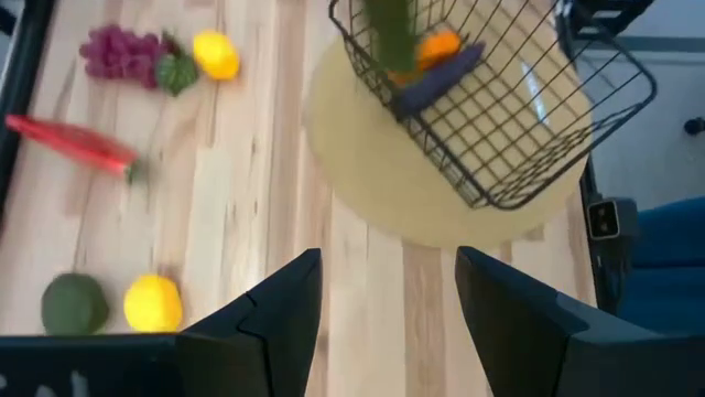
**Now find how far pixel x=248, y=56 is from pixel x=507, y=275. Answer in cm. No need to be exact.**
50

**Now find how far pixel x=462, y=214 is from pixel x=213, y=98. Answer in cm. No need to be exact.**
36

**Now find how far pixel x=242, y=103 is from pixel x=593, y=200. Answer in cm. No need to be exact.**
47

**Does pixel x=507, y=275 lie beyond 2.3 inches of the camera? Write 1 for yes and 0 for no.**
1

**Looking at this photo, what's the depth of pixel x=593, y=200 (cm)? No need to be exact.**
45

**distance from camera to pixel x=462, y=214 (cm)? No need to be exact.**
44

